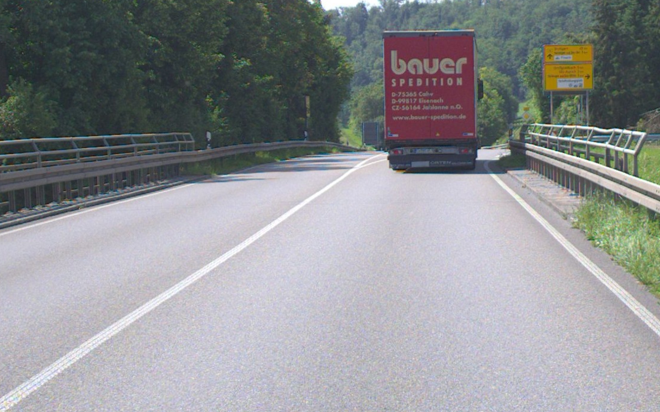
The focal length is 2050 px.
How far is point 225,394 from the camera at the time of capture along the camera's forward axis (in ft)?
37.5

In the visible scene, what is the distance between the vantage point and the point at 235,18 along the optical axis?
223ft

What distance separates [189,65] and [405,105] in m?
13.2

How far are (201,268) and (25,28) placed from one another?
1419 inches

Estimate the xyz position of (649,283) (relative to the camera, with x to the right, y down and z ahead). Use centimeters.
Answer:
(295, 72, 1887)

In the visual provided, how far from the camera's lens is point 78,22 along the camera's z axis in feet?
190

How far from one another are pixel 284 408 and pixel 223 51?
206 feet

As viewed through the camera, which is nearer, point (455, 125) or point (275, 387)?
point (275, 387)

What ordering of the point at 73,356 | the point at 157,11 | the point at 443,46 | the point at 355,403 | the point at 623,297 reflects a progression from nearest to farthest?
the point at 355,403
the point at 73,356
the point at 623,297
the point at 443,46
the point at 157,11

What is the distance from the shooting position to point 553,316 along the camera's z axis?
1573 centimetres

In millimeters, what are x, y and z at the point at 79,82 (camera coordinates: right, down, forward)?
(-6995, -3421, 57334)

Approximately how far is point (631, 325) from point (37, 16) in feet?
144

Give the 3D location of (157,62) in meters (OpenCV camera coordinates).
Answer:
(-5.32, -4.40, 63.34)

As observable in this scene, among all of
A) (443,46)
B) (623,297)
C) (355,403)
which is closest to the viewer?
(355,403)

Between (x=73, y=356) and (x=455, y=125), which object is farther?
(x=455, y=125)

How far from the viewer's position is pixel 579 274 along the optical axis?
19.9 meters

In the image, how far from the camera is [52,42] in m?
62.4

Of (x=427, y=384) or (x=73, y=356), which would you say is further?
(x=73, y=356)

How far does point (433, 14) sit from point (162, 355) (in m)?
43.3

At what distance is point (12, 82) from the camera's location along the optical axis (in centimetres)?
5926

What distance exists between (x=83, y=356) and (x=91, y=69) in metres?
45.4

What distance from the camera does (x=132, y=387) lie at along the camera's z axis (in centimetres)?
1171

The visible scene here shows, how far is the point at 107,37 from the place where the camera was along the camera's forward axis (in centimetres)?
5833
